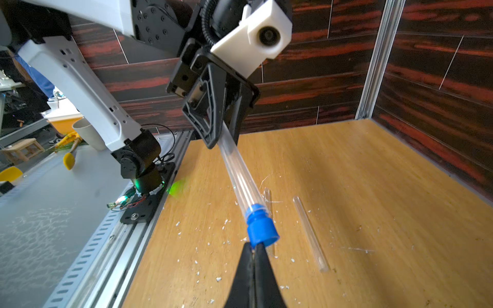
EE-frame vertical error the stubby blue stopper @ column 262, row 232 = Up: 9 mm
